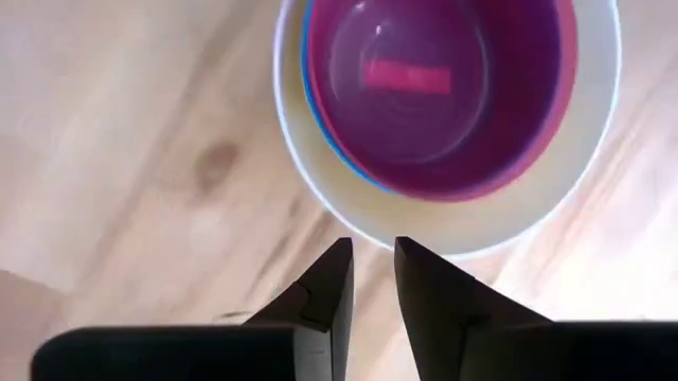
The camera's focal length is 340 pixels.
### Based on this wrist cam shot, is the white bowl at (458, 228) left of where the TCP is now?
No

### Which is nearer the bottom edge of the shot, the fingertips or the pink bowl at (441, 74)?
The fingertips

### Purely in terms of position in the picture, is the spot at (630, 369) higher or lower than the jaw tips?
Lower

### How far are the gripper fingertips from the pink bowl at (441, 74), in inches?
Approximately 4.7in

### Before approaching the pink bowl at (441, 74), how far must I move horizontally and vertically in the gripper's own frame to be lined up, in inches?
Right by 1.7in, up by 2.0in

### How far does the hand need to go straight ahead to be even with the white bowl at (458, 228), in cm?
Approximately 5.3cm

